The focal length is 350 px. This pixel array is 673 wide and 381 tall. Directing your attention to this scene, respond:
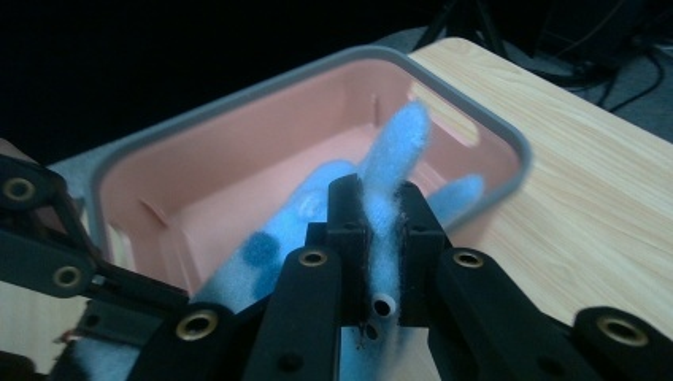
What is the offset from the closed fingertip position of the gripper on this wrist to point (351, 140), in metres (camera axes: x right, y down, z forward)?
(0.008, -0.061, 0.246)

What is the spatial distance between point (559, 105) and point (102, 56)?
863 mm

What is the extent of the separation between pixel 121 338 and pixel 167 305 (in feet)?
0.051

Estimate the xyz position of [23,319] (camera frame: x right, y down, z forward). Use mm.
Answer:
(-245, 101, 269)

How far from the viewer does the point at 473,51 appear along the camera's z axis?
44.7cm

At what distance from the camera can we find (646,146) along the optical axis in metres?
0.320

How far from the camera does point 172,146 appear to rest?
27.9 centimetres

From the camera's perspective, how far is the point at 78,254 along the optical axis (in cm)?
8.6

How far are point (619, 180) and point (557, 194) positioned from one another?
5.8 cm

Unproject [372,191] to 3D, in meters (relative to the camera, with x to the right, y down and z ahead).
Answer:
(0.011, 0.000, 0.098)

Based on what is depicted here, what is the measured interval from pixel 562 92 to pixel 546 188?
0.484ft

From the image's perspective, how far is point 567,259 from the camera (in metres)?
0.260

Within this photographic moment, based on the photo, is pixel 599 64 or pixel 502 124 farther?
pixel 599 64

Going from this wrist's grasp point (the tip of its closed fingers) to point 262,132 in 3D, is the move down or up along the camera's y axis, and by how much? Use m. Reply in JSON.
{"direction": "up", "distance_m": 0.062}

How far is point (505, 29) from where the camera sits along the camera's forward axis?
1275 millimetres

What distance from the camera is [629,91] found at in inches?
49.18

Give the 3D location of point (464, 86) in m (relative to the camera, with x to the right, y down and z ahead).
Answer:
(0.151, -0.123, 0.402)

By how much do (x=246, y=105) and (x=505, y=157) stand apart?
206 mm

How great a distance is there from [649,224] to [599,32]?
1.193m

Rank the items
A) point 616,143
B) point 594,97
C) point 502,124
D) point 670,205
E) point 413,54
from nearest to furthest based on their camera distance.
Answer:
point 502,124, point 670,205, point 616,143, point 413,54, point 594,97

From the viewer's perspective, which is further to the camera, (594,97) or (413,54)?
(594,97)

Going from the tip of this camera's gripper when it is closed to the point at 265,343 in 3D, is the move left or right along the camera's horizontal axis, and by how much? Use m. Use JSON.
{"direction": "left", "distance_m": 0.019}

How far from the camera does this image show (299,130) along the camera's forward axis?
334 mm

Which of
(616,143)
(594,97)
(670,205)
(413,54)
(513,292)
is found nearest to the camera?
(513,292)

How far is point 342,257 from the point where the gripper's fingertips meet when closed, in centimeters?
3.5

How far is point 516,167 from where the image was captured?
0.728ft

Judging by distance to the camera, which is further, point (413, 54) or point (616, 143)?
point (413, 54)
